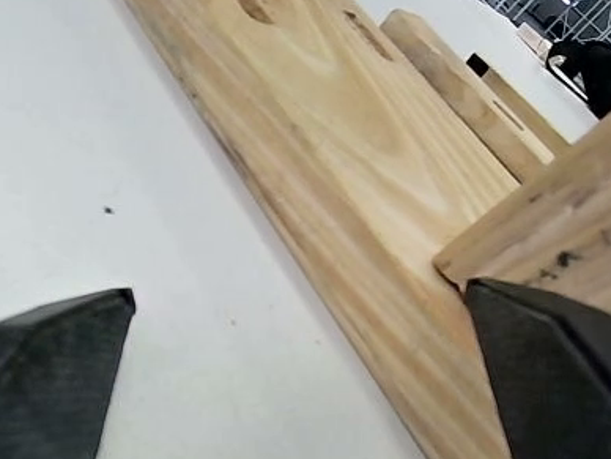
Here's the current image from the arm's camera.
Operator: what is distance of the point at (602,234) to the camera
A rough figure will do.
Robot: 13 cm.
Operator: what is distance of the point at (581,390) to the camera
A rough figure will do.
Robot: 6 cm.
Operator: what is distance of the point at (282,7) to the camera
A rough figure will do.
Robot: 23 cm.
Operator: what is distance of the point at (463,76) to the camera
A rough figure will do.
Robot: 33 cm.
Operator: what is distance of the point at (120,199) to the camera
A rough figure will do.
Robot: 13 cm.
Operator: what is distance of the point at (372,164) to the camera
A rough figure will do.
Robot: 17 cm.
